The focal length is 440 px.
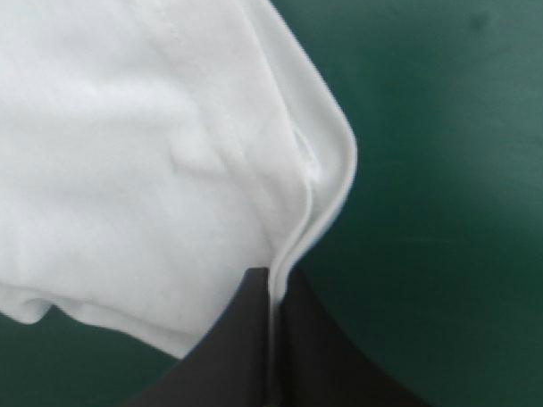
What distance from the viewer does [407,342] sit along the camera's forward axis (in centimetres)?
13.0

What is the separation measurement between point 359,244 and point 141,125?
0.226ft

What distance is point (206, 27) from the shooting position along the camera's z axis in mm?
112

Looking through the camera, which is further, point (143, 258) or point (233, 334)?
point (143, 258)

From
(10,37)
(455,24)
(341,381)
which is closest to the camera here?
(341,381)

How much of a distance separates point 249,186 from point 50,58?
0.066 metres

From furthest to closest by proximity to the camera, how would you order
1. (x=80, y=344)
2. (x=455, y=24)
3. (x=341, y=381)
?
(x=80, y=344) → (x=455, y=24) → (x=341, y=381)

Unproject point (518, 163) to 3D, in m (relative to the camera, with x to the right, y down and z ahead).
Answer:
(0.059, -0.010, 0.106)

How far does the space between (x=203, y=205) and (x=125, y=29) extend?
0.170 ft

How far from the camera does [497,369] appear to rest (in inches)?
4.97

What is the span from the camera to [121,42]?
0.384ft

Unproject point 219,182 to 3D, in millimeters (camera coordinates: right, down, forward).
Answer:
(-15, -6, 122)

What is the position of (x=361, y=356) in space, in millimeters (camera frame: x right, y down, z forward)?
(16, 27, 80)

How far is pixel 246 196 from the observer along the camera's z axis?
4.79 inches

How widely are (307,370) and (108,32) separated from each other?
3.87 inches

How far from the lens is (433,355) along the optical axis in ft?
0.425

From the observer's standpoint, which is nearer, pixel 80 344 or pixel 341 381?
pixel 341 381

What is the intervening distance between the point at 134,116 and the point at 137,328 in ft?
0.223

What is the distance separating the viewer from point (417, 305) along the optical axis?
4.93 inches

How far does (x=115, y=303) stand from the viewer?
0.138 m

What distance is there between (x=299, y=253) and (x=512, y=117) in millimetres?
62

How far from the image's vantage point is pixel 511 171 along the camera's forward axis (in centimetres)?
10.7

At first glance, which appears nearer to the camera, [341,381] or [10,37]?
[341,381]
